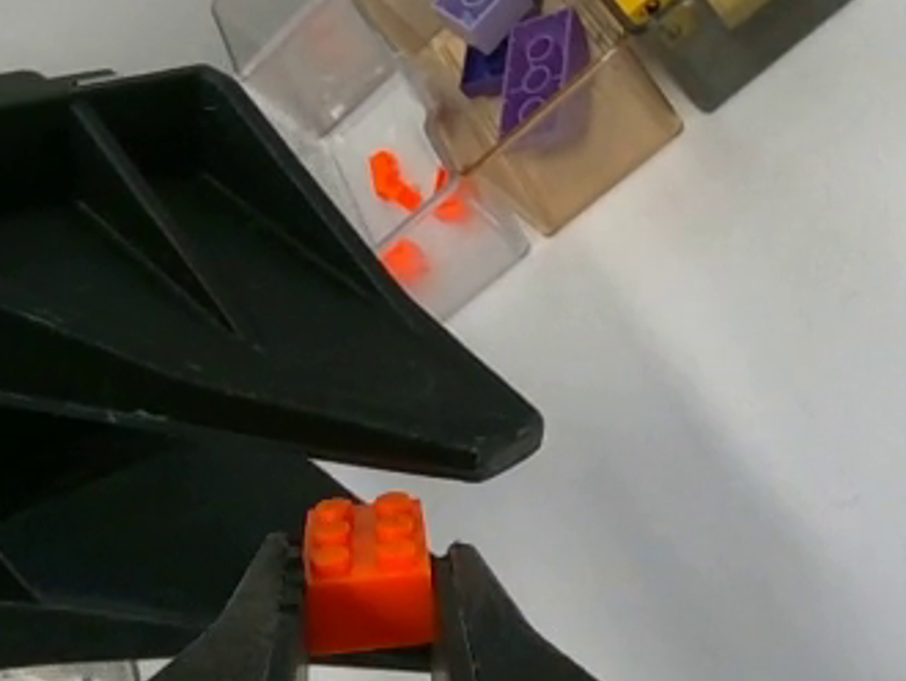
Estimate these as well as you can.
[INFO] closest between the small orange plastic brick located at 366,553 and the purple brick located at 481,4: the small orange plastic brick
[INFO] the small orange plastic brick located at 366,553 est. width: 1.5 cm
